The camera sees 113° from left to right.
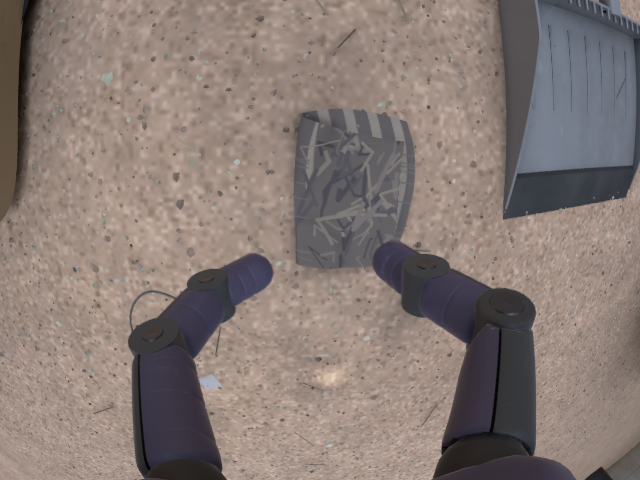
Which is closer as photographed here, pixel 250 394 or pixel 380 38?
pixel 380 38

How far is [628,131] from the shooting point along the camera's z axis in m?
0.254

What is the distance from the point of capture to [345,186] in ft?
0.789

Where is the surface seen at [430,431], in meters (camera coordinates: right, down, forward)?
(0.165, 0.286, 0.407)

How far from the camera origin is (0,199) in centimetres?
16.7

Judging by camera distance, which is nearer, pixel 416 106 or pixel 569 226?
pixel 416 106

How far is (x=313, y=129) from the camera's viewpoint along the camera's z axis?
0.213 m

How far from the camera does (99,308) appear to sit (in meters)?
0.254

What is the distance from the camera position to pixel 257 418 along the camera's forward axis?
0.338 meters

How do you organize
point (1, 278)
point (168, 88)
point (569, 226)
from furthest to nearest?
point (569, 226) > point (1, 278) > point (168, 88)

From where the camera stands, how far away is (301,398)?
13.06 inches

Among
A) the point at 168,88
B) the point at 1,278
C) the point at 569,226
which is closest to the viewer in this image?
the point at 168,88

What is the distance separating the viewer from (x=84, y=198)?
21.5 centimetres

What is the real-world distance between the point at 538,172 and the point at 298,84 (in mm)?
234

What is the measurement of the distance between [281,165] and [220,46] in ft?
0.325

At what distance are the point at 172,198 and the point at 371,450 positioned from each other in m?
0.428

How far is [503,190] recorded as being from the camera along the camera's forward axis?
0.868 ft

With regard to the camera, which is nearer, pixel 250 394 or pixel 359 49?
pixel 359 49

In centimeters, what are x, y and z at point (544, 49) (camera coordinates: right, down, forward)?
(20.7, -17.5, 21.1)

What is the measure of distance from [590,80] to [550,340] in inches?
13.75

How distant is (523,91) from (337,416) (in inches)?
15.46

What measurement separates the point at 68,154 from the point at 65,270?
109 mm

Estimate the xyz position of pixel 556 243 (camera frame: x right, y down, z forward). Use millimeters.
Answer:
(269, 4, 301)
